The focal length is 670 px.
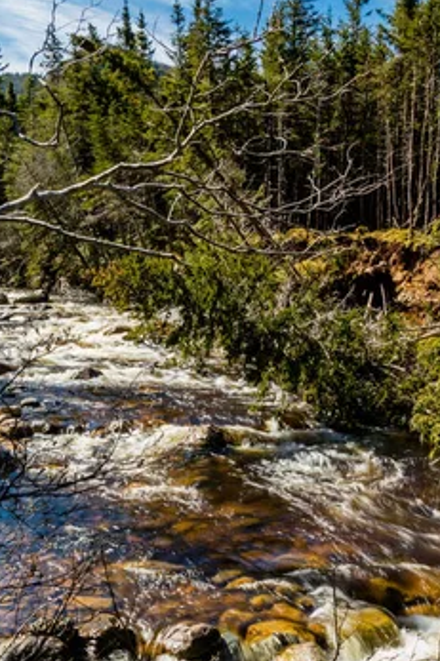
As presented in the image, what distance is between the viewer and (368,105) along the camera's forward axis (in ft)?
142

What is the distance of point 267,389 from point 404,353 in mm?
2649

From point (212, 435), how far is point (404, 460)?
125 inches

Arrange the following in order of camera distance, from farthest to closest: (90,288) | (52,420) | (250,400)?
(90,288) > (250,400) > (52,420)

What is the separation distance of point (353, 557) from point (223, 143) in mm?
5565

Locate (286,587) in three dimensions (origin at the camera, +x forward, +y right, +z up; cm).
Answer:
(688, 70, -271)

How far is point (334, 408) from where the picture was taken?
489 inches

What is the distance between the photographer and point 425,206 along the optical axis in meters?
39.8

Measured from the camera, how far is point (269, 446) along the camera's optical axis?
1149 cm

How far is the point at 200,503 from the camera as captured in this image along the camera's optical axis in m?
9.08

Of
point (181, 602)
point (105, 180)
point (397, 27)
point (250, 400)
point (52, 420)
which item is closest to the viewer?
point (105, 180)

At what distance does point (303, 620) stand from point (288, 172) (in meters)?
39.8

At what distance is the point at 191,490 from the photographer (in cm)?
951

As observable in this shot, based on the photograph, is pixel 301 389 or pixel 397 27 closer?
pixel 301 389

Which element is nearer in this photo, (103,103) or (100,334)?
(100,334)

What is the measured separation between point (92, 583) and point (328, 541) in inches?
117

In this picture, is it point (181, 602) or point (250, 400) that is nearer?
point (181, 602)

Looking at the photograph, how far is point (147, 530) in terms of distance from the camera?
8.24 m

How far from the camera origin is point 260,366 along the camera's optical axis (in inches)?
519

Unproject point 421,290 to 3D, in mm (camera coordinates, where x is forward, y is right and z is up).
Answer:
(22386, 6543, 1245)

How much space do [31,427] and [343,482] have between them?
203 inches

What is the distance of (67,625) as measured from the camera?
18.2 feet

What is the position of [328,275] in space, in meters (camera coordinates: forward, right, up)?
(12.43, 1.96, 0.97)
